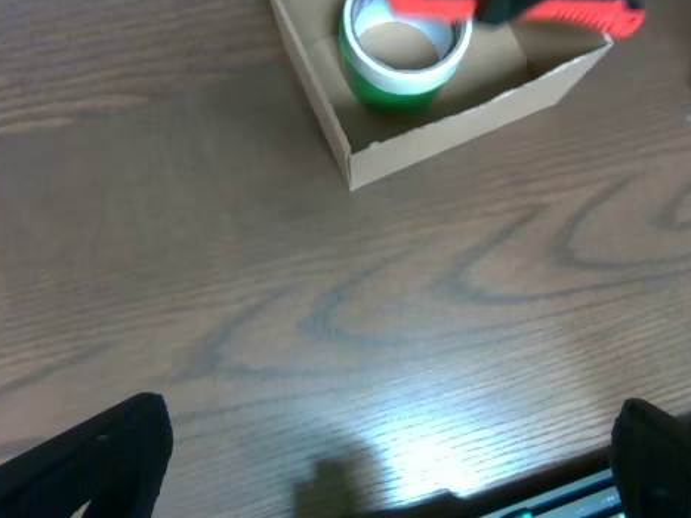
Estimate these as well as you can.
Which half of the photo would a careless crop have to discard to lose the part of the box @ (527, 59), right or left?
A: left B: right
B
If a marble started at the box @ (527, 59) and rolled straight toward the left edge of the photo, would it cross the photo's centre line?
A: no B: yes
B
